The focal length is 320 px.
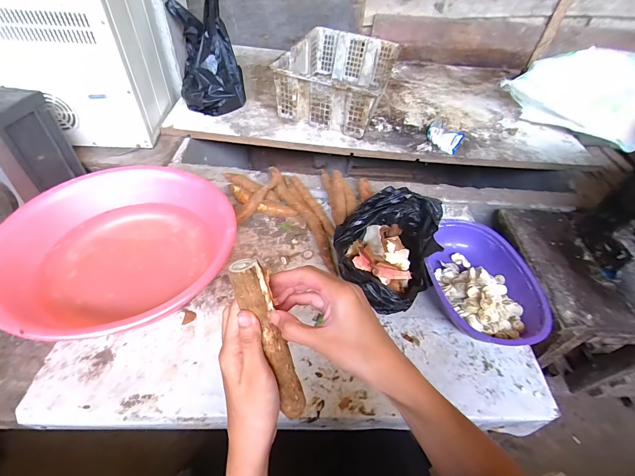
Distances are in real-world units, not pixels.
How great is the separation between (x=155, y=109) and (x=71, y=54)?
221mm

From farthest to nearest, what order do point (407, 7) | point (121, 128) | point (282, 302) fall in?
point (407, 7)
point (121, 128)
point (282, 302)

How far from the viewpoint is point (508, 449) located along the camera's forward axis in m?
1.030

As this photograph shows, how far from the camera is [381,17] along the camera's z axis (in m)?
1.373

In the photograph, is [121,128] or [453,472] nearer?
[453,472]

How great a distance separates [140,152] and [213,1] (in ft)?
1.645

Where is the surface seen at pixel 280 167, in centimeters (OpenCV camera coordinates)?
(-19.4, -36.6, 165.0)

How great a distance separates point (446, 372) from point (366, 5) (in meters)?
1.466

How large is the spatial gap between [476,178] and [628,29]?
0.979 metres

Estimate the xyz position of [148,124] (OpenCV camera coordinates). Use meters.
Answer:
(-0.467, -0.312, 0.880)

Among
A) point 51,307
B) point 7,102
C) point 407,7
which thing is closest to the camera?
point 51,307

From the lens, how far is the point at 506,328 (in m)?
0.604

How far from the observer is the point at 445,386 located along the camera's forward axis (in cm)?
54.9

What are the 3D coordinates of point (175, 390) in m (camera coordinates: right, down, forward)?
(-0.236, 0.254, 0.530)

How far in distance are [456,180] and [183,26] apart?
1259mm

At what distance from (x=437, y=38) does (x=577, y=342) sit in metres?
1.331

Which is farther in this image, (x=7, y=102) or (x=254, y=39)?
(x=254, y=39)

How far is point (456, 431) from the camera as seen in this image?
0.835ft

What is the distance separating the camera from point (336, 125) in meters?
1.027

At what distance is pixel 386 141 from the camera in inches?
40.59

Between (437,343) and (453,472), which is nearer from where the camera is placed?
(453,472)

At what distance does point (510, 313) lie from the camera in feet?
2.088

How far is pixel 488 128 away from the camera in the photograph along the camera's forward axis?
3.655 feet
